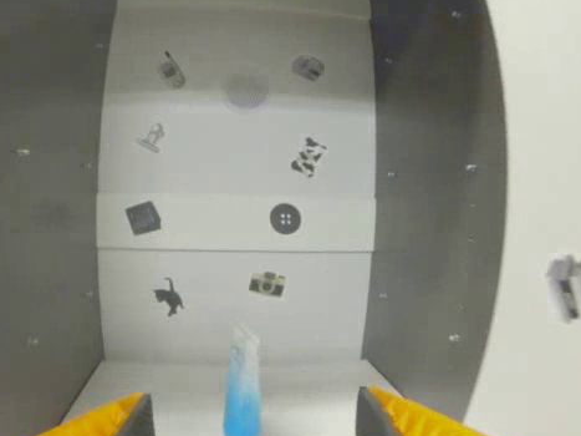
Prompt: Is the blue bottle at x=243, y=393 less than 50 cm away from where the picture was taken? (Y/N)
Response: Y

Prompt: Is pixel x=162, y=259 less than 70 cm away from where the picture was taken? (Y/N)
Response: Y

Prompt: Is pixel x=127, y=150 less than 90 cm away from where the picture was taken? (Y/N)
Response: Y

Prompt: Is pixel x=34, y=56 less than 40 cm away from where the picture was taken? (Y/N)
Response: Y

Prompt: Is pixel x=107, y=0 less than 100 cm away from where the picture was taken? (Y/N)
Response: Y

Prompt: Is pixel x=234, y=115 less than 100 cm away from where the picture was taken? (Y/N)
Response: Y

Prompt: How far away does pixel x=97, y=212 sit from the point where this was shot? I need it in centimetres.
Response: around 46.2 cm

